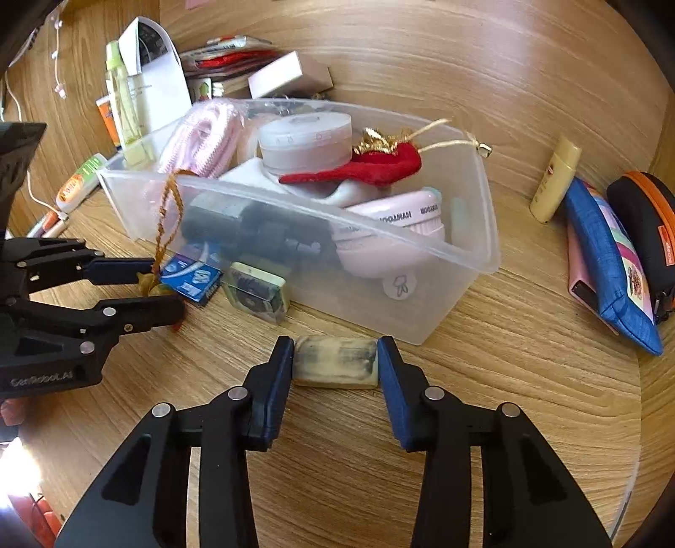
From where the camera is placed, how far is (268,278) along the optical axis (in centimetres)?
13.3

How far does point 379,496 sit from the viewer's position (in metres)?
0.086

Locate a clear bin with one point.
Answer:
[473, 253]

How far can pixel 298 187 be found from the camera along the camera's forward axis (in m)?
0.141

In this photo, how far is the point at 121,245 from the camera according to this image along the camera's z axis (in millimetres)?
182

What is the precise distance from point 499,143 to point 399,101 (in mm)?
127

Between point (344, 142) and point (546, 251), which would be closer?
point (344, 142)

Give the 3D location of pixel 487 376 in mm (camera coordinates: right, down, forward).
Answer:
(87, 54, 122)

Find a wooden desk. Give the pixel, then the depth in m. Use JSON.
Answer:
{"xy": [524, 369], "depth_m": 0.123}

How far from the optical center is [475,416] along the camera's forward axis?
0.066m

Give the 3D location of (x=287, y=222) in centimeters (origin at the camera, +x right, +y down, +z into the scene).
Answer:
(-1.8, -2.3, 9.8)

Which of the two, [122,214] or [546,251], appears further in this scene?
[546,251]

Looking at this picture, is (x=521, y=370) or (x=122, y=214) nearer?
(x=521, y=370)

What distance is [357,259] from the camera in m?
0.100

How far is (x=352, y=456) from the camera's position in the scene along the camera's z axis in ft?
0.324

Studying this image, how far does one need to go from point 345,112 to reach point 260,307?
0.176 m

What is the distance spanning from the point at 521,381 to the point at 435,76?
0.982 feet

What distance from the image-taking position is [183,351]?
12.7 cm

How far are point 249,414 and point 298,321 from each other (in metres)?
0.078
